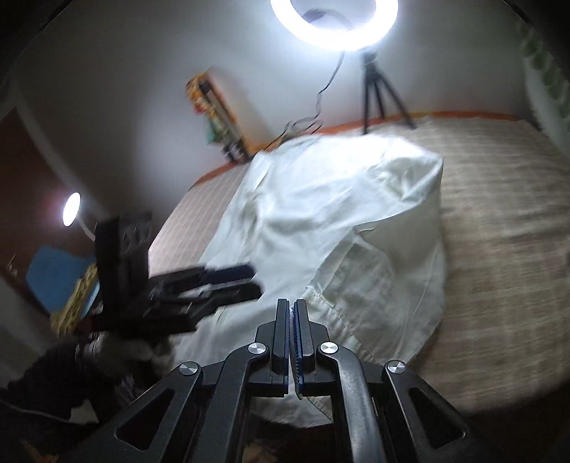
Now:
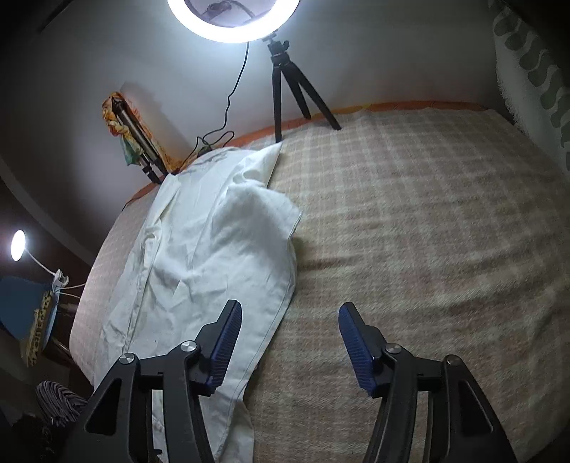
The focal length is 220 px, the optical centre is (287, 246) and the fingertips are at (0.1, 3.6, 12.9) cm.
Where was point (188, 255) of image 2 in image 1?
[310, 209]
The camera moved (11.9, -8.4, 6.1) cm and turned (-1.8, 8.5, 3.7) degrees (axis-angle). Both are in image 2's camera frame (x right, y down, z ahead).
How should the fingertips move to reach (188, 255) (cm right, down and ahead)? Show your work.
Same point in image 1: (310, 209)
Lens distortion: too large to triangulate
Depth by eye ~ 28.6 cm
Right of the camera ~ -13.9 cm
Down from the camera ~ 1.4 cm
From the fingertips = (right, down, depth) - fingertips = (-13.9, 1.4, 28.6) - (0.1, 3.6, 12.9) = (-14.0, -2.2, 15.7) cm
Is that point where the fingertips would close? no
